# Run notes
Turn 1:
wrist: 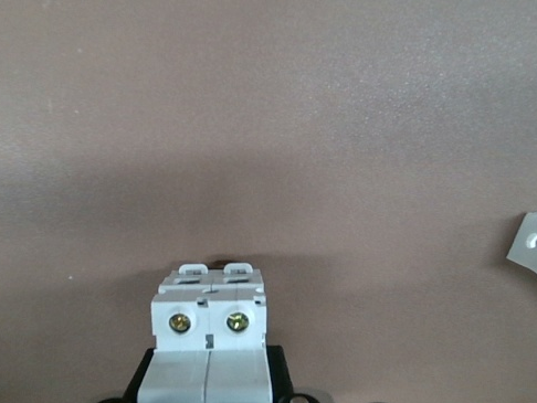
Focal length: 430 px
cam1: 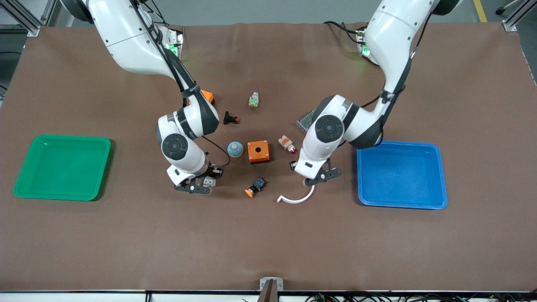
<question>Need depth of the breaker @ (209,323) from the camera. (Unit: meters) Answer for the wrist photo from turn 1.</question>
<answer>0.132m.</answer>
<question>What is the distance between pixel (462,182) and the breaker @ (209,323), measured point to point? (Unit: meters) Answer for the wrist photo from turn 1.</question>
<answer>0.115m.</answer>
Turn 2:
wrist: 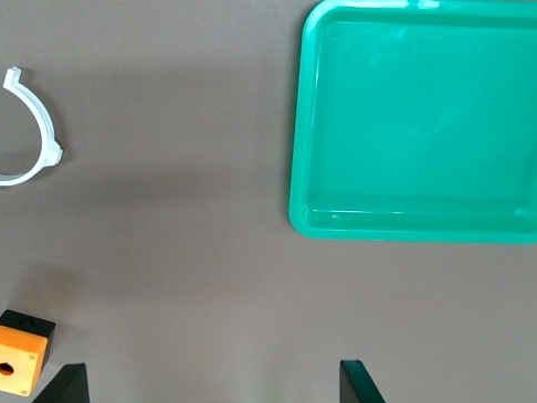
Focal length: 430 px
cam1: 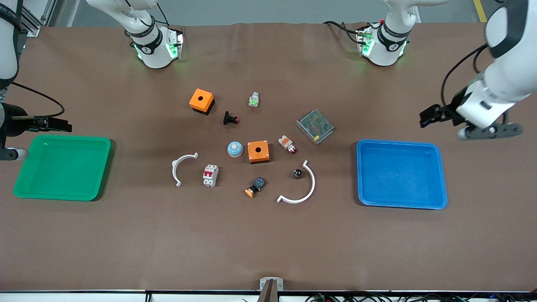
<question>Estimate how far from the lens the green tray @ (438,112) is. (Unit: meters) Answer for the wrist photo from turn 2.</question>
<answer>0.495m.</answer>
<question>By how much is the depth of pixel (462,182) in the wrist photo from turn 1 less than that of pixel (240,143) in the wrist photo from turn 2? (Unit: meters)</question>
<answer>0.319m.</answer>
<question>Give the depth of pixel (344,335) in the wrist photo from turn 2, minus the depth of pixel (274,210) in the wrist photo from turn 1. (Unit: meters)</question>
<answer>0.430m.</answer>
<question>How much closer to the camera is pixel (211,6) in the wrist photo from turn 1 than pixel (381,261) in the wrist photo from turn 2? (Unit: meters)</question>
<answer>0.400m.</answer>
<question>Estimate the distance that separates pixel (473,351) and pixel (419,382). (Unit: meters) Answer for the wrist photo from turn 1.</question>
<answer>0.026m.</answer>
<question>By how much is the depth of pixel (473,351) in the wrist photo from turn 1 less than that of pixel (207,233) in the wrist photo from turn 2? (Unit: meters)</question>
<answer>0.350m.</answer>
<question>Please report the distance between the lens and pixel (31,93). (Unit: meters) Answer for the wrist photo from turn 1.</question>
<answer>0.166m.</answer>
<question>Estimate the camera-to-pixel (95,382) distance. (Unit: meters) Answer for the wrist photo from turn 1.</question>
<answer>0.184m.</answer>
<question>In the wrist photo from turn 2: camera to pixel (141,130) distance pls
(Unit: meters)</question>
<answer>0.482m.</answer>
